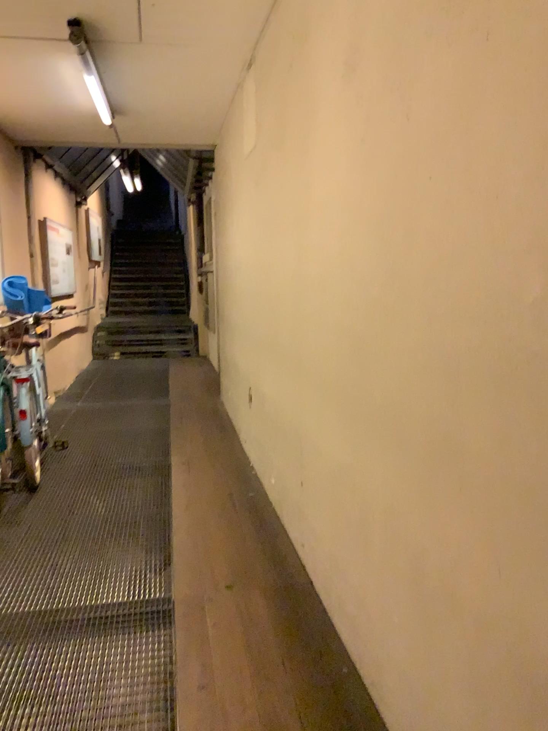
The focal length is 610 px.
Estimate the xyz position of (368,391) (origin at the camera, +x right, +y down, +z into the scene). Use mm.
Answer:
(284, 100, 1807)

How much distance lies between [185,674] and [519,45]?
79.8 inches

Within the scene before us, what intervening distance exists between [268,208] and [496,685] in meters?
2.62

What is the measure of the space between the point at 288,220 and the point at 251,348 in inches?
48.6

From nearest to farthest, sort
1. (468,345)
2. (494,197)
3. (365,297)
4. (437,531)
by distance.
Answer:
(494,197) < (468,345) < (437,531) < (365,297)

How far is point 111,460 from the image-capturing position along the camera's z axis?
4527mm

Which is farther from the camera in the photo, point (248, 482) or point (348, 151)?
point (248, 482)

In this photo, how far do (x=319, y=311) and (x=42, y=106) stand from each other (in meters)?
2.92

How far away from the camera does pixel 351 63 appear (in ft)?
6.09

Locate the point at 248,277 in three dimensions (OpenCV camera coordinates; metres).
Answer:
(-0.16, -0.53, 3.97)

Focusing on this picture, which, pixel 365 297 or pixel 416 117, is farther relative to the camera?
pixel 365 297

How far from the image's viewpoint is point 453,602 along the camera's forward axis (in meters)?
1.31

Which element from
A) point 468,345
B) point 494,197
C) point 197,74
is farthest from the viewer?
point 197,74

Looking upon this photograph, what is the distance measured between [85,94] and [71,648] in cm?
312

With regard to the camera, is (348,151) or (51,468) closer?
(348,151)

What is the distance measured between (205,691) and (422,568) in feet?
3.13

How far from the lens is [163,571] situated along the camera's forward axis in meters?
2.80

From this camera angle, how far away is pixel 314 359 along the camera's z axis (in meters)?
2.37

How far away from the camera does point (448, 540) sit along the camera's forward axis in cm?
133

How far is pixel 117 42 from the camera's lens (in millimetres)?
3125

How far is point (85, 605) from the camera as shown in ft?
8.23

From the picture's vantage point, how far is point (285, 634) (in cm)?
225

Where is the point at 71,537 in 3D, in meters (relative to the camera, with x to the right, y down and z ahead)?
(-1.07, 0.95, 3.21)
